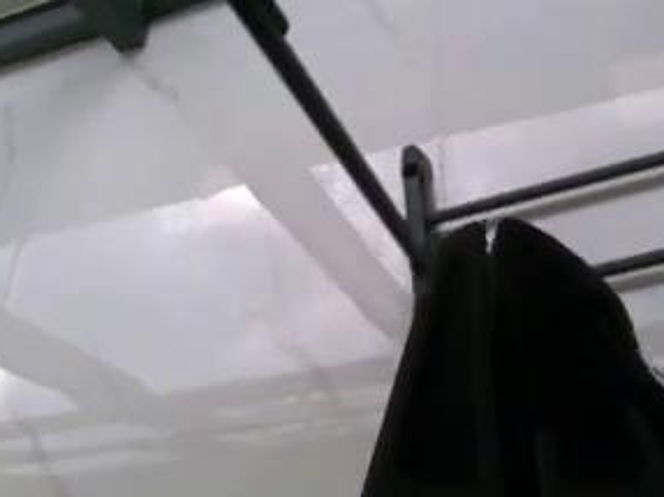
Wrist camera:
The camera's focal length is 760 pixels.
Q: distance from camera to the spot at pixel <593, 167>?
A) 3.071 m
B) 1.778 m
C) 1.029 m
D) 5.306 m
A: C
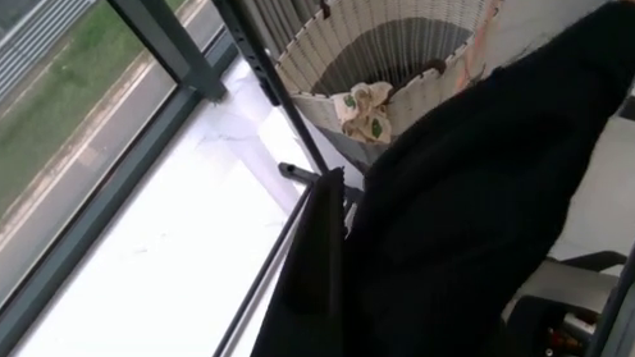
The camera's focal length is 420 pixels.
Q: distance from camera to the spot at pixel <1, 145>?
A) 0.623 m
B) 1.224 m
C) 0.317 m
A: B
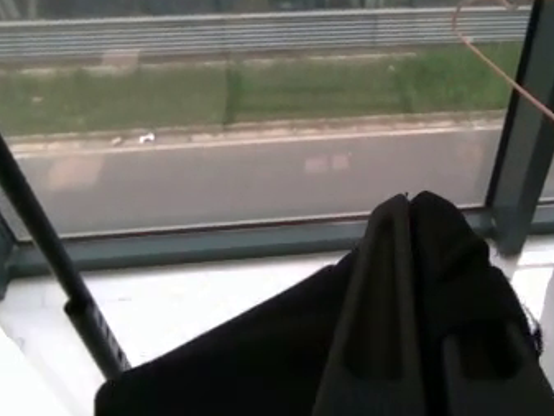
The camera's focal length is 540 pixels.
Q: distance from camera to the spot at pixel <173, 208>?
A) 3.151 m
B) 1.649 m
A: B
